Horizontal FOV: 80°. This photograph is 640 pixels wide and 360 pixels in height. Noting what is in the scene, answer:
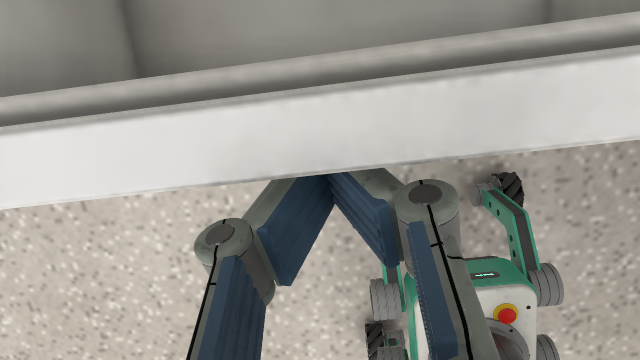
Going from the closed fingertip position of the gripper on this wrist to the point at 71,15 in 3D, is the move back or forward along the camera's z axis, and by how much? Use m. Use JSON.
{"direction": "forward", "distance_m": 0.167}

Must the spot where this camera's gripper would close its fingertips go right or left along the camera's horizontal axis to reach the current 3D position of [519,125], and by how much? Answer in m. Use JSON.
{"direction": "right", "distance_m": 0.038}

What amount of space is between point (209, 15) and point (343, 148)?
34.2 cm

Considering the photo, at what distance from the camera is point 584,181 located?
1.063 m

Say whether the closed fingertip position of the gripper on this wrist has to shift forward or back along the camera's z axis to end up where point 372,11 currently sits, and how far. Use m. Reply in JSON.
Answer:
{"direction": "forward", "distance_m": 0.232}

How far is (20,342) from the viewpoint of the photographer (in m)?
1.311

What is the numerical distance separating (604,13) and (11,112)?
353 millimetres

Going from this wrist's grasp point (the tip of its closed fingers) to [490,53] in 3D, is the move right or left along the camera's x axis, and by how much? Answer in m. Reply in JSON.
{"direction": "right", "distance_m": 0.040}

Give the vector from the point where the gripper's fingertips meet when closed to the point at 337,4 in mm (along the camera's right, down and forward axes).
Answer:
(14, -165, 231)

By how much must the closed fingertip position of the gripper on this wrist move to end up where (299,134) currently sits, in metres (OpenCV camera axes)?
(-0.007, -0.011, -0.047)

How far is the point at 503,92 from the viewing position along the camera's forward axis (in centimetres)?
7.6

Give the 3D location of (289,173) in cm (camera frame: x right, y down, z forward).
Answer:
(-0.7, -0.1, 8.3)

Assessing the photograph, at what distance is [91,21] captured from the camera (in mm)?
317

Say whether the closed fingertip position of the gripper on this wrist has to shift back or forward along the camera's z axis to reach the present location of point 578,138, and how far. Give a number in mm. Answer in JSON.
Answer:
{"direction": "back", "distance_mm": 49}

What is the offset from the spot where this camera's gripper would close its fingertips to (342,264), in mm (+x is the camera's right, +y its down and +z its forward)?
(66, 257, 1043)

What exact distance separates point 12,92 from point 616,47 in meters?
0.297

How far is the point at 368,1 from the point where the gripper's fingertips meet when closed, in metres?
0.287

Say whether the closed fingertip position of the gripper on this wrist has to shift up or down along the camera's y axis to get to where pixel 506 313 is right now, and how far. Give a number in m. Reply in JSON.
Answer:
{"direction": "down", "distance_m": 0.253}

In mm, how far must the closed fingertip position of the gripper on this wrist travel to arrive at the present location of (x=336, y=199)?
6

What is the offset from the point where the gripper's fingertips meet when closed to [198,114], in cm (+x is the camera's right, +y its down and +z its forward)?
(-2.8, -1.5, -4.7)
